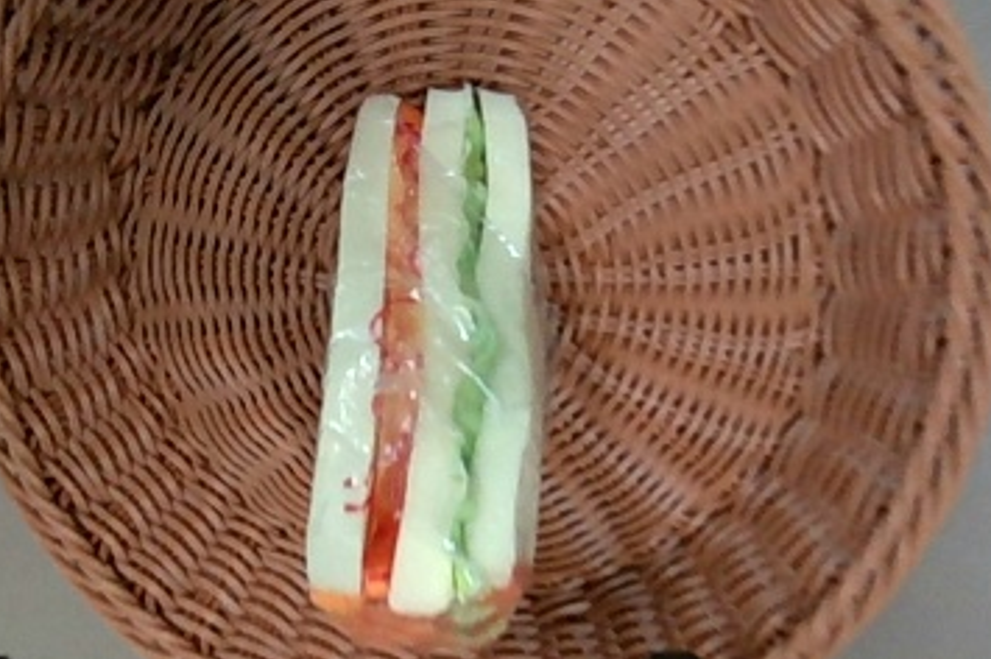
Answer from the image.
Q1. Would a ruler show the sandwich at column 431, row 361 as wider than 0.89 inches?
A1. yep

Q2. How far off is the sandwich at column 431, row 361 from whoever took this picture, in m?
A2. 0.252 metres

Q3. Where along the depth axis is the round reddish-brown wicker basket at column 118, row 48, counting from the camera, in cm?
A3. 31.9 centimetres

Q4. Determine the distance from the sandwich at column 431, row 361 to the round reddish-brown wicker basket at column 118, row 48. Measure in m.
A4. 0.145 metres

